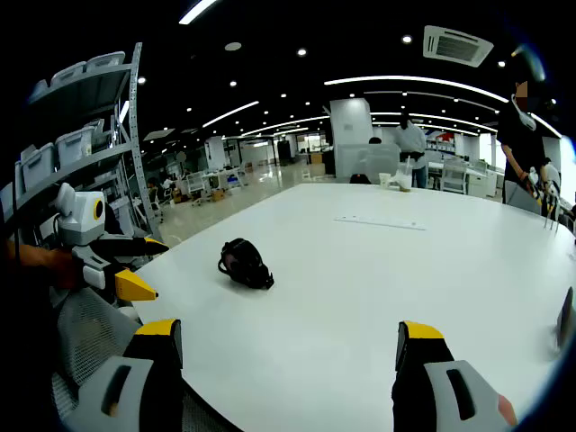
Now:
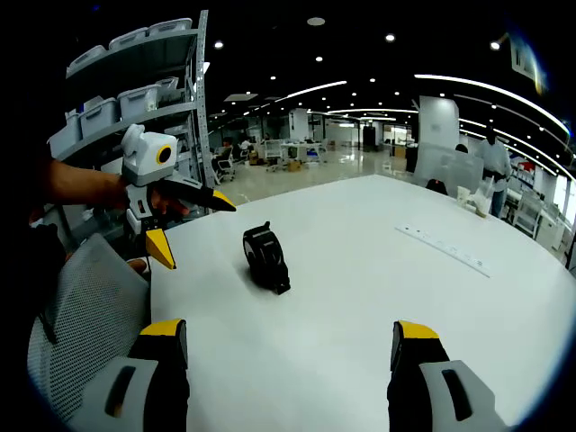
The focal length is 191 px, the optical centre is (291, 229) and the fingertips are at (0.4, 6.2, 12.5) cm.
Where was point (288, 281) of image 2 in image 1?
[270, 277]
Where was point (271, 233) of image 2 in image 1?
[246, 241]
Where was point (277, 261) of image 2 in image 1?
[259, 263]
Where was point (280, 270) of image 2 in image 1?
[262, 270]
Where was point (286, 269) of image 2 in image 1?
[266, 269]
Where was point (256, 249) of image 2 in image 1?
[240, 257]
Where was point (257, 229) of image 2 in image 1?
[235, 242]
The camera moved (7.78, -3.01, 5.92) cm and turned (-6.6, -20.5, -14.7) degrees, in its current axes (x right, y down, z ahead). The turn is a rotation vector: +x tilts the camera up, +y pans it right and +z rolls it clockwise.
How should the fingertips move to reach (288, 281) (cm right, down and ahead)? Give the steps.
Same point in image 1: (270, 277)
Lens distortion: small
Corrected for the turn = (270, 277) rotated by (6.6, 20.5, 14.7) degrees = (330, 257)
Shift in x = 330 - 288 = 42 px
Pixels from centre = 330 - 291 = 39 px
Depth = (focal length * move right - pixels from centre * move ahead) / shift = (191 * 7.78 - 39 * 5.92) / 42 = (1485.98 - 230.88) / 42 = 1255.1 / 42 = 29.9 cm
Right of the camera = (x - centre x) * depth / focal length = (288 - 291) * 29.9 / 191 = -0.5 cm
Down from the camera = (y - centre y) * depth / focal length = (281 - 229) * 29.9 / 191 = 8.1 cm
From the fingertips = (right, down, depth) - fingertips = (-0.5, 8.1, 29.9) - (0.4, 6.2, 12.5) = (-0.9, 1.9, 17.4) cm
Between the fingers? no
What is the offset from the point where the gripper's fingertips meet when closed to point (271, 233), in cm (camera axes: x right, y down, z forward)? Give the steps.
Same point in image 1: (246, 241)
Lens distortion: small
Corrected for the turn = (246, 241) rotated by (6.6, 20.5, 14.7) degrees = (316, 216)
Shift in x = 316 - 271 = 45 px
Pixels from centre = 316 - 291 = 25 px
Depth = (focal length * move right - pixels from centre * move ahead) / shift = (191 * 7.78 - 25 * 5.92) / 45 = (1485.98 - 148) / 45 = 1337.98 / 45 = 29.7 cm
Right of the camera = (x - centre x) * depth / focal length = (271 - 291) * 29.7 / 191 = -3.1 cm
Down from the camera = (y - centre y) * depth / focal length = (233 - 229) * 29.7 / 191 = 0.6 cm
From the fingertips = (right, down, depth) - fingertips = (-3.1, 0.6, 29.7) - (0.4, 6.2, 12.5) = (-3.5, -5.6, 17.2) cm
Between the fingers? no
